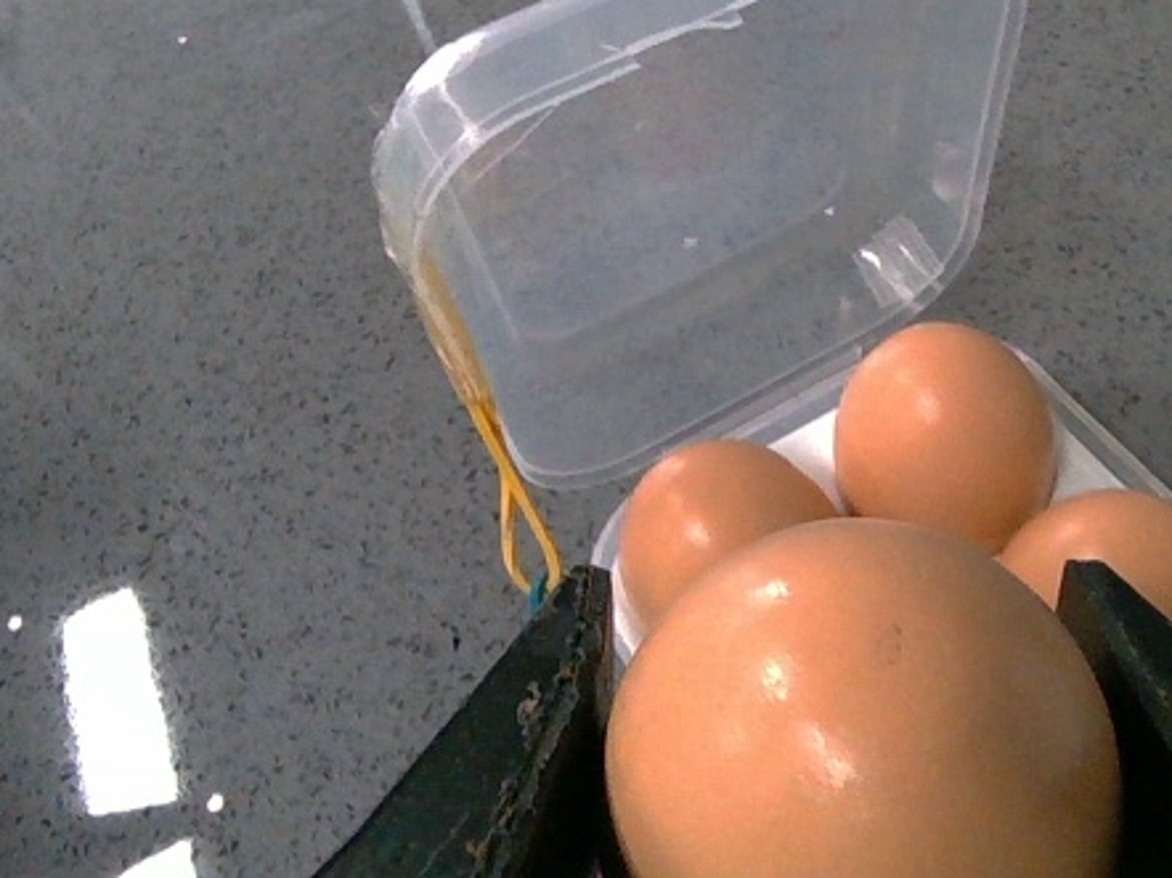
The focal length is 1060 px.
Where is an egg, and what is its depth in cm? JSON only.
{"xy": [863, 759], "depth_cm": 7.1}
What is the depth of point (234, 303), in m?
0.32
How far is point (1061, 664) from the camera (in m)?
0.08
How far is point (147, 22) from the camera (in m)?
0.46
